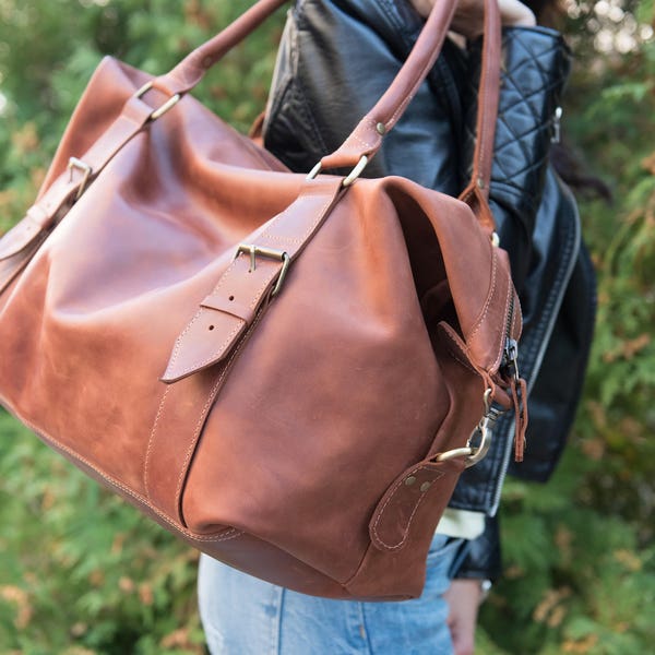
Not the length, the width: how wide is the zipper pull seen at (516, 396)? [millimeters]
Around 12 mm.
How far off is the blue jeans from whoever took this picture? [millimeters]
Around 1032 mm.
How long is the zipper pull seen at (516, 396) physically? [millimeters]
Around 103 mm.
